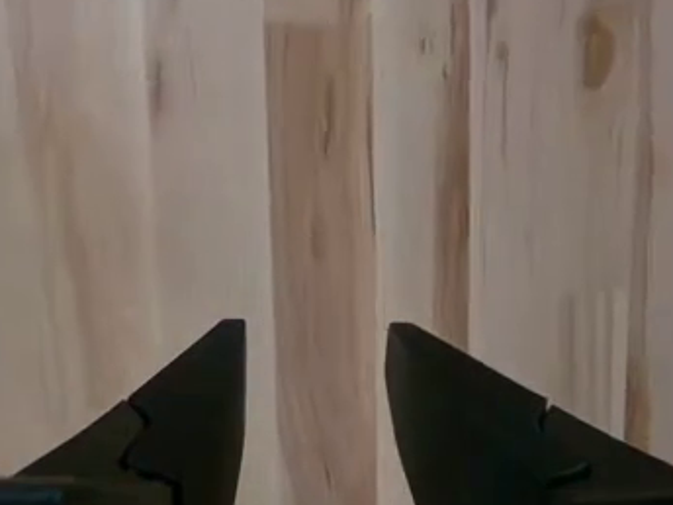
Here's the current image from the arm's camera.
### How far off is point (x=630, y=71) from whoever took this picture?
Approximately 11.9 inches.

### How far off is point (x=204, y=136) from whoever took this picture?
Approximately 9.1 inches.

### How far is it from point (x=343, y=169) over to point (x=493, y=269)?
Approximately 3.3 inches.

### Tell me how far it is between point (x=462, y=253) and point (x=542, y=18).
Approximately 4.2 inches.

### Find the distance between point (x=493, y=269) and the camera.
Approximately 11.2 inches.

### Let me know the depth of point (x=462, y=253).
Approximately 11.0 inches.

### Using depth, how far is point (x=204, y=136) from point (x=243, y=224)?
Approximately 1.4 inches.

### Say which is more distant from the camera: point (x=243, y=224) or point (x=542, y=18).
Point (x=542, y=18).

